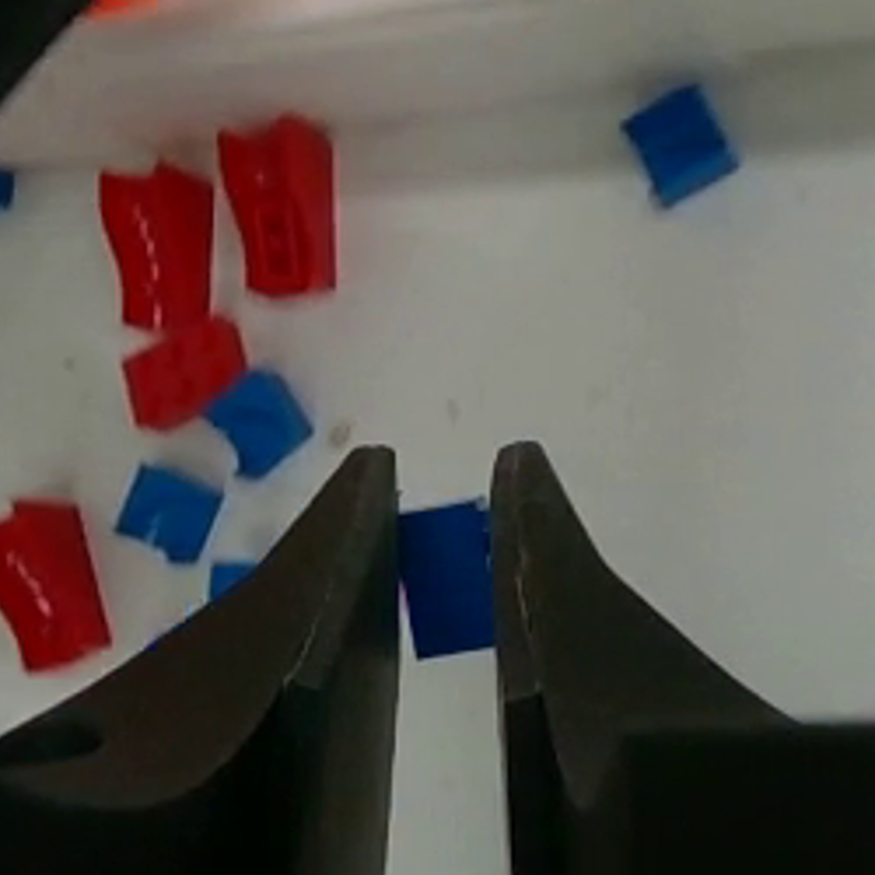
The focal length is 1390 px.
Prompt: From the wrist camera view, can you tell which is longer in reality, the small blue plastic brick at x=677, y=131 or the small red curved plastic brick at x=155, y=215?
Response: small red curved plastic brick

Prompt: To get the small blue plastic brick at x=677, y=131 to the small blue lego brick at x=257, y=411, which way does it have to go in the frame: down or up?
Response: down

Prompt: Against the small red curved plastic brick at x=155, y=215, is the small blue lego brick at x=257, y=411 down or up in the picture?
Response: down

Prompt: The small blue lego brick at x=257, y=411 is where the small blue plastic brick at x=677, y=131 has to end up. Which way does it move, left or right?
Response: left

Prompt: answer left or right: which way must the small red curved plastic brick at x=155, y=215 move to be horizontally centred in the image?
Response: right

